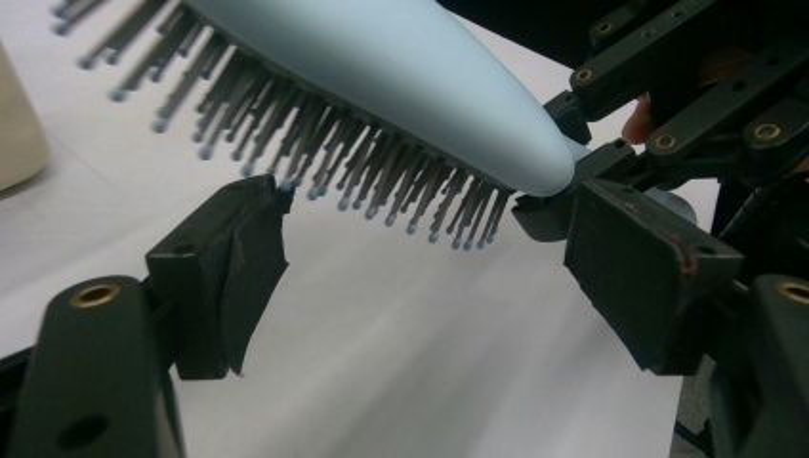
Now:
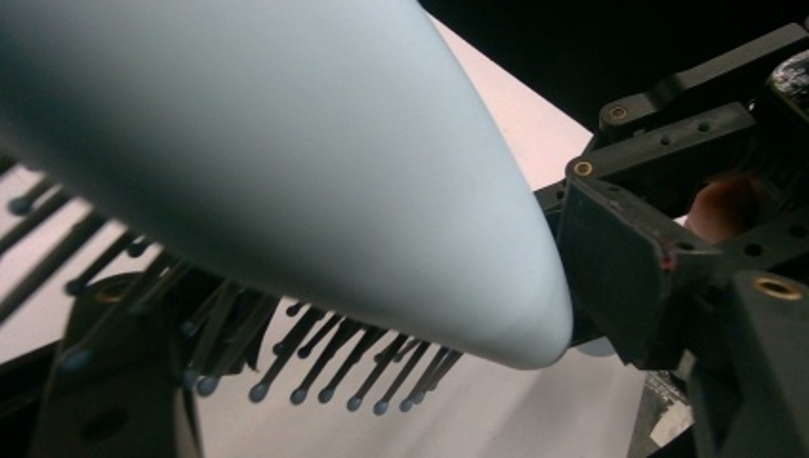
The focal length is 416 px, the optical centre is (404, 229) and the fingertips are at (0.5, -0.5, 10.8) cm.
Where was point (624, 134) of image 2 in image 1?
[613, 40]
